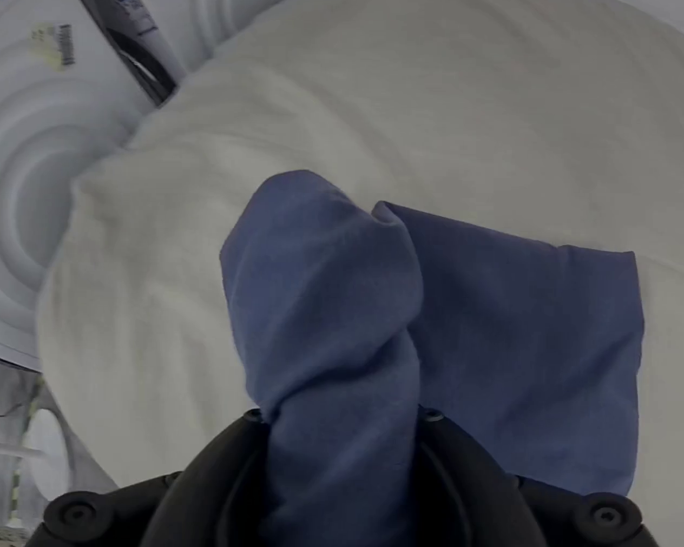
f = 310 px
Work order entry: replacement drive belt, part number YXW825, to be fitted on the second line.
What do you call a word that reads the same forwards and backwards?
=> A palindrome
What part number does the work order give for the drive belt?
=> The part number given is YXW825.
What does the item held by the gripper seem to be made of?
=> It seems to be made of soft fabric.
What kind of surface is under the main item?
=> A pale, cloth-covered surface
From the camera, how far is the spot @ column 342, row 351?
=> The distance from the camera to the spot @ column 342, row 351 is 86 mm.
Now find how far the cream sheet @ column 492, row 101 is from the spot @ column 342, row 351.
=> A straight line from the spot @ column 342, row 351 to the cream sheet @ column 492, row 101 would be 253 mm long.
I want to know how far point column 467, row 109 is from the camera.
=> Point column 467, row 109 is at a depth of 222 mm.
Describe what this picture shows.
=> A black two-fingered gripper is holding a piece of blue cloth over a large pale, cloth-covered surface, with white molded panels at the upper left.
